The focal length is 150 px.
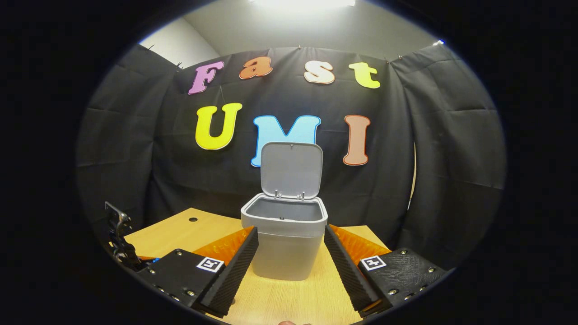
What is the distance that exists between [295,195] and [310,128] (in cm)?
39.8

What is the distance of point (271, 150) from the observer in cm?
43.2

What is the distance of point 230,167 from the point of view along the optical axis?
73.3 cm

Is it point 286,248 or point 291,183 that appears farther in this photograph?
point 291,183

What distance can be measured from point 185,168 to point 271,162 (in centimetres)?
67.2

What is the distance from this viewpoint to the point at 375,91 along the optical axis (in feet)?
2.181

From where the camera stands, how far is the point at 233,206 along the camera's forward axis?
75.7 cm

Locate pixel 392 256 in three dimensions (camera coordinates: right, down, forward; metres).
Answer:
(0.067, 0.068, 0.059)

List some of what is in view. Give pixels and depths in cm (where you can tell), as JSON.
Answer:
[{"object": "open bin", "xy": [284, 234], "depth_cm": 27.6}, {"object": "bright ceiling light", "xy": [307, 3]}]

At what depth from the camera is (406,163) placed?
24.85 inches

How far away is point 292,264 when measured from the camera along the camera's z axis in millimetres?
295

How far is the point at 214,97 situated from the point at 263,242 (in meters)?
0.898

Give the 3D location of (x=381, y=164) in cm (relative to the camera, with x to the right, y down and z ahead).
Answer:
(50.6, -1.0, 69.9)

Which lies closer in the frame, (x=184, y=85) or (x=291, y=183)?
(x=291, y=183)

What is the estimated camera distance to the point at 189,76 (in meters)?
0.673

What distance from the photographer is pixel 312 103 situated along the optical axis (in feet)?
2.275

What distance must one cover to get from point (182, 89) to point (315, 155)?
3.585 feet

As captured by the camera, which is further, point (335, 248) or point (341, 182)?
point (341, 182)
